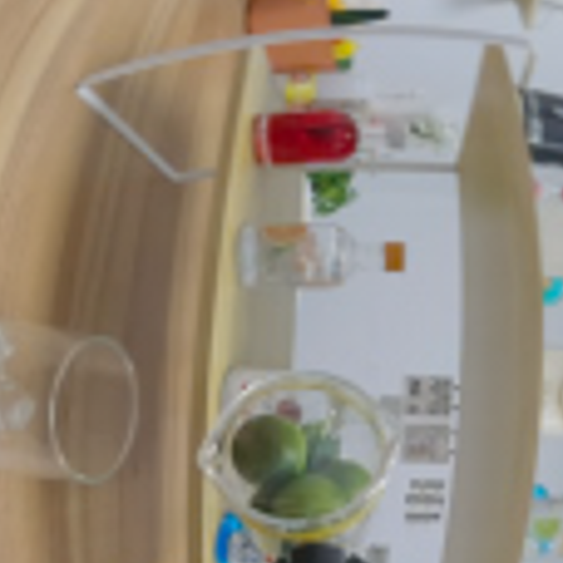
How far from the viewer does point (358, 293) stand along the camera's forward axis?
2090 millimetres

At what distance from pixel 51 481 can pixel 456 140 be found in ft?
4.888

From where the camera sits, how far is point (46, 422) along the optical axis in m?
0.133

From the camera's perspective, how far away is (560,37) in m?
0.889

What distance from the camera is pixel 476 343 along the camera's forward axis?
0.306 metres

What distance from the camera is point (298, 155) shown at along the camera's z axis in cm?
27.7

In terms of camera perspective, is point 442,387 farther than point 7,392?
Yes

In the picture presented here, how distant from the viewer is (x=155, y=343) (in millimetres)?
463

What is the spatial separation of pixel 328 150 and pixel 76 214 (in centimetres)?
21.1

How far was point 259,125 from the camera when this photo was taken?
27.6 cm

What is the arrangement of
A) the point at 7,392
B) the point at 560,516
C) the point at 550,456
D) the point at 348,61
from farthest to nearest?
1. the point at 550,456
2. the point at 348,61
3. the point at 560,516
4. the point at 7,392

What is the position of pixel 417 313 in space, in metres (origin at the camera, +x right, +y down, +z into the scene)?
(0.648, 0.142, 1.996)

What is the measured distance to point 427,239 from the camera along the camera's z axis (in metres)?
2.073

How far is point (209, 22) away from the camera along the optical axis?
0.555m

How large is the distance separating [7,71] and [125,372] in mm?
241

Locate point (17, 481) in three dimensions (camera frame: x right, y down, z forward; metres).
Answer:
(-0.196, 0.135, 0.245)

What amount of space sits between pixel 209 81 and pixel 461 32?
43.0 centimetres

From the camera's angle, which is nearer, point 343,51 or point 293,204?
point 293,204

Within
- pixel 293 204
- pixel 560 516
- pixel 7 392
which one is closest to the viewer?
pixel 7 392

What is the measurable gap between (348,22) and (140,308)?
59.3 cm

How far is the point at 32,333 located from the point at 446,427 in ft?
6.537

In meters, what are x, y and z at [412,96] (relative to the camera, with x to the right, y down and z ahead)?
(0.437, -0.664, 1.361)

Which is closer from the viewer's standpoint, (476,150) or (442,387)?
(476,150)
